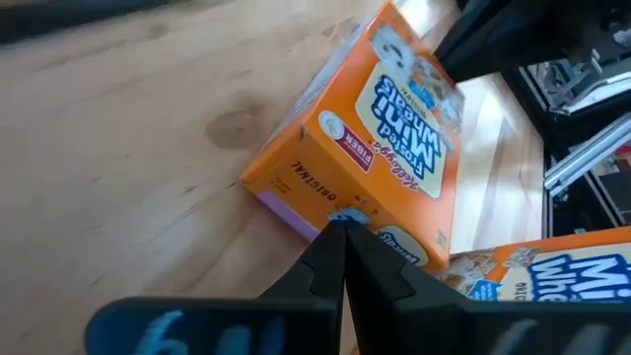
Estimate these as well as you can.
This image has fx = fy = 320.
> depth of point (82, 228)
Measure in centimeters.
8.8
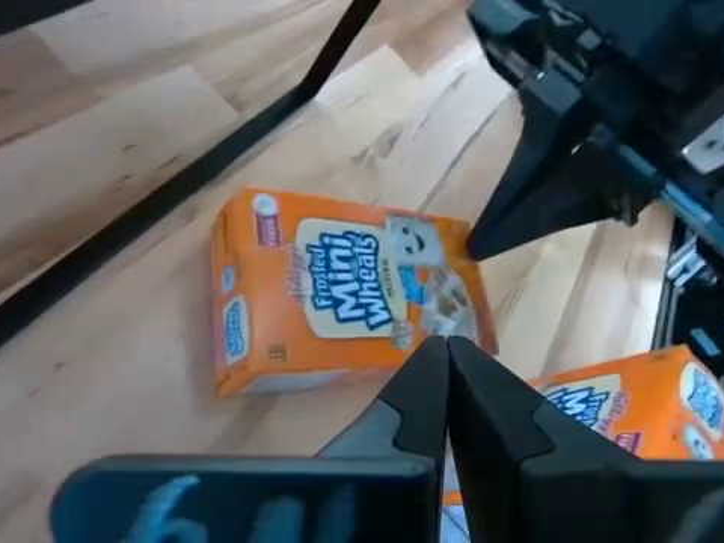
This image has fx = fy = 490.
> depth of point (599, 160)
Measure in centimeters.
19.3
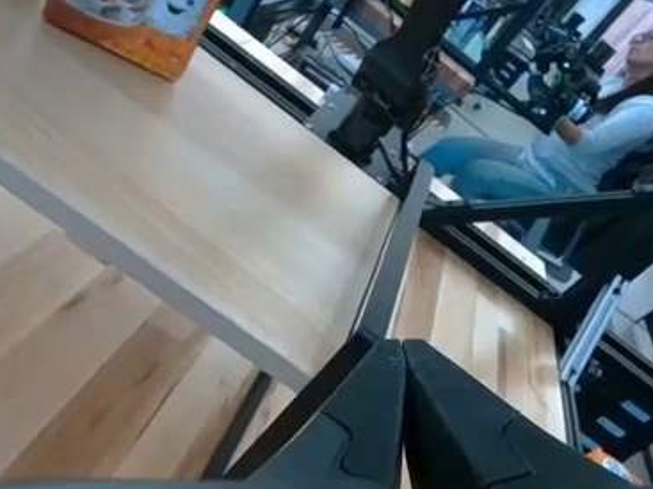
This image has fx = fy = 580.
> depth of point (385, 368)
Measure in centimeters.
8.9
